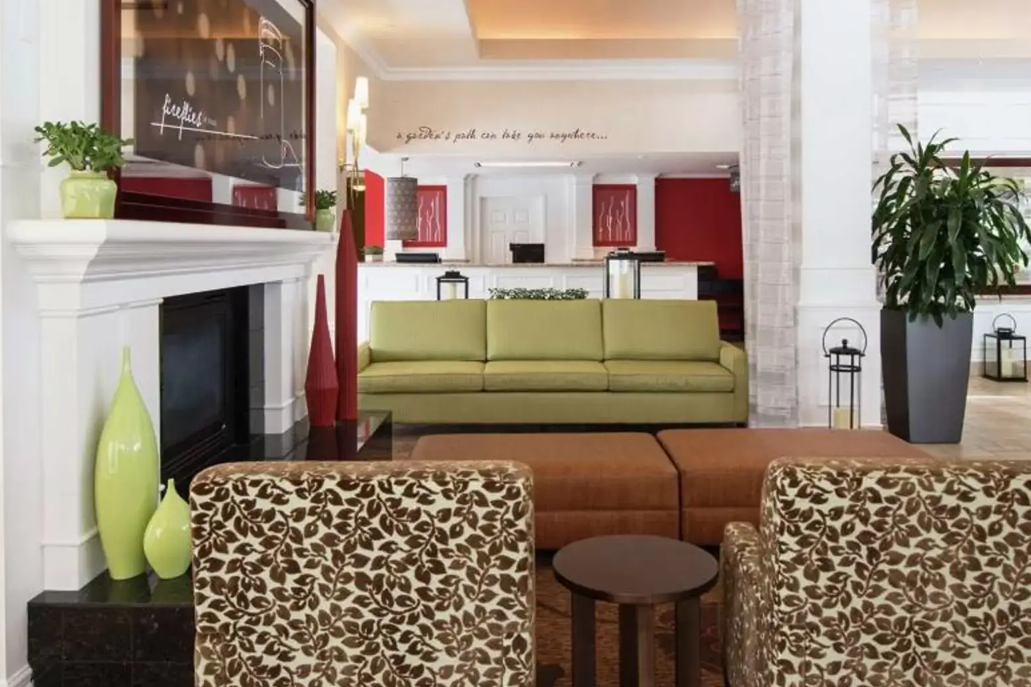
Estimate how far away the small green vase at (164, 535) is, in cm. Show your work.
Edge pixels: (167, 480), (173, 579)
True size ≈ 26.3 cm
Size in pixels = √((173 - 167)² + (579 - 480)²) = 99 px
Focal length ≈ 920 px
Depth = focal length · true size / size in pixels = 920 · 26.3 / 99 = 244.4 cm
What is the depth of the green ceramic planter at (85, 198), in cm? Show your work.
Edge pixels: (59, 194), (117, 194)
True size ≈ 14.2 cm
Size in pixels = 117 - 59 = 58 px
Depth = focal length · true size / size in pixels = 920 · 14.2 / 58 = 225.2 cm
